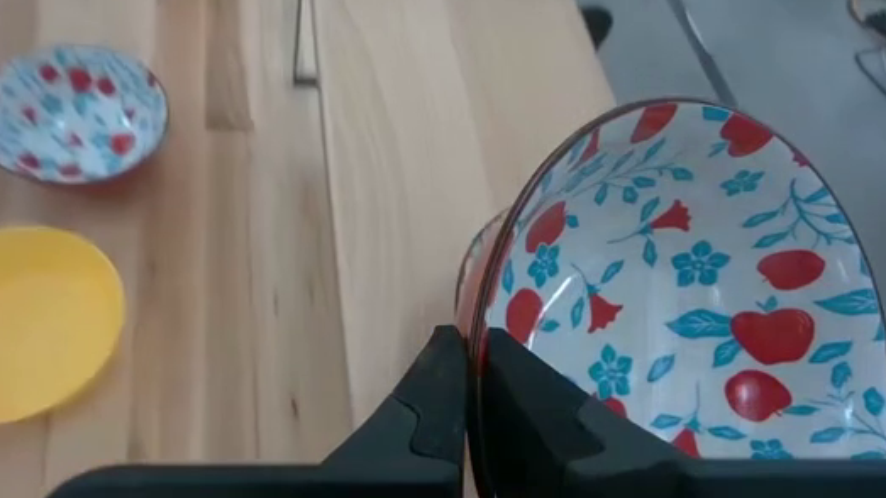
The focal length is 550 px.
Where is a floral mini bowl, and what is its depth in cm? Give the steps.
Pixel: (68, 112)
Endpoints: (67, 46), (67, 183)
Size in the image = 183 − 46 = 137 px
Real size ≈ 10.0 cm
Depth = focal length × real size / size in the image = 550 × 10.0 / 137 = 40.1 cm
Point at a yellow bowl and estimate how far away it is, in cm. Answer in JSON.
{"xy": [4, 315], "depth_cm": 34.9}
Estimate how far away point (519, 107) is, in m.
0.34
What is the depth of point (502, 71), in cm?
35.7
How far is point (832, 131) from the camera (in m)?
2.10
